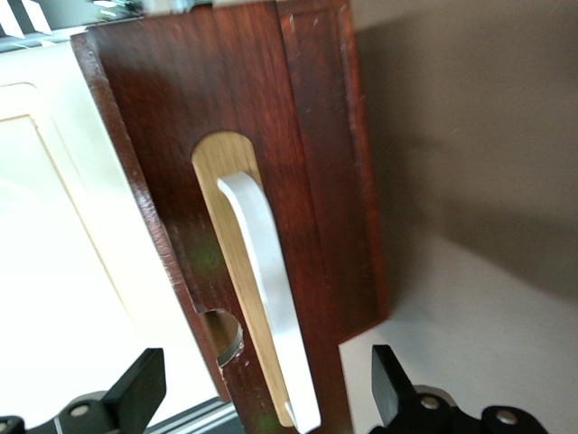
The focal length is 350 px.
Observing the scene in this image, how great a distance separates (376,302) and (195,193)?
29.7cm

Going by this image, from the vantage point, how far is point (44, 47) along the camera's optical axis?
0.742 ft

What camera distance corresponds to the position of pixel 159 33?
0.466 ft

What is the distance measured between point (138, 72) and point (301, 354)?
0.156 m

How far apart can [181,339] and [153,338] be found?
0.085 feet

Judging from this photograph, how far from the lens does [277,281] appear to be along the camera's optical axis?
16.5 centimetres

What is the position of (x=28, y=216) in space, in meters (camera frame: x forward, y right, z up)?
(0.249, -0.188, 0.004)

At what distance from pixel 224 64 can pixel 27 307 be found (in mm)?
250

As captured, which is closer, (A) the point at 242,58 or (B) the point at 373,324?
(A) the point at 242,58

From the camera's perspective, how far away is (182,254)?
0.176m

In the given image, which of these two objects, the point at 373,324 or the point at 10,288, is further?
the point at 373,324

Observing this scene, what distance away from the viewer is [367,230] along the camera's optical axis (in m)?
0.364

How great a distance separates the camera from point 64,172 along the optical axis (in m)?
0.248

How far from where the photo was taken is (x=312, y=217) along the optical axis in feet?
0.637

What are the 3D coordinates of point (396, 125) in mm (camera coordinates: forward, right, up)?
(278, 83, 77)

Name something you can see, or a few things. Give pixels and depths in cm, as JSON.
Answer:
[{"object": "white loop handle", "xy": [269, 293], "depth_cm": 16.6}]

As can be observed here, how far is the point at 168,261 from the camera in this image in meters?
0.174

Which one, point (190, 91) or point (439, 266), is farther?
point (439, 266)
